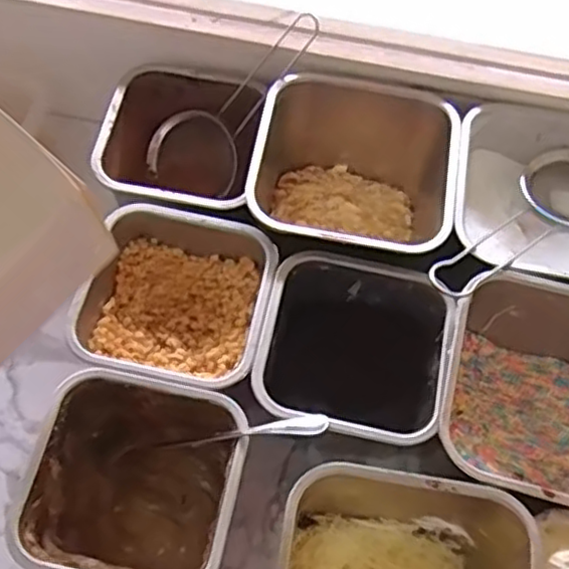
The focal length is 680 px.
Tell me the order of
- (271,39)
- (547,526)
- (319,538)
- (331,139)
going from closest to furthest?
(547,526) < (319,538) < (271,39) < (331,139)

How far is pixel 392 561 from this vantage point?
1.396 feet

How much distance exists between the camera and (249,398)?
404 millimetres

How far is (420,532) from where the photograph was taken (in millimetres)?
441

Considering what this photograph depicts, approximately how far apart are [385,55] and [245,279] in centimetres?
19.2

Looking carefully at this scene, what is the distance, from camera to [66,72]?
1.727 feet

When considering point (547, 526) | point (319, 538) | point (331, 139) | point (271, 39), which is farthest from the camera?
point (331, 139)

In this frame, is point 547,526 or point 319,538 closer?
point 547,526

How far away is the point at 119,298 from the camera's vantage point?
0.472 m

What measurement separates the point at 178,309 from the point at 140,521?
0.479 feet

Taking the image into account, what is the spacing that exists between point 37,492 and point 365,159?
0.356 metres

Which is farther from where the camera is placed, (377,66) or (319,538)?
(377,66)

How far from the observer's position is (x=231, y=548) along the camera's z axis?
1.473ft

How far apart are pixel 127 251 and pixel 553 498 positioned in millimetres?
312

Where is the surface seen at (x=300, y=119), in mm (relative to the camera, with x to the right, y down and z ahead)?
(12, -126, 533)

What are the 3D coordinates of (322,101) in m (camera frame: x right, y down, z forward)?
(0.028, -0.136, 0.518)

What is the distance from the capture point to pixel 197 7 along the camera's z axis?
1.693 ft

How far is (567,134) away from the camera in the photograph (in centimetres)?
51.0

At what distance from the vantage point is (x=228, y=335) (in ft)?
1.522

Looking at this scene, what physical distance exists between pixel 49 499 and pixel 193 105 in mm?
321

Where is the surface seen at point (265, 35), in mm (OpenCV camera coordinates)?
(-13, -175, 496)

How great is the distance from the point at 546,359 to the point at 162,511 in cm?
29.3
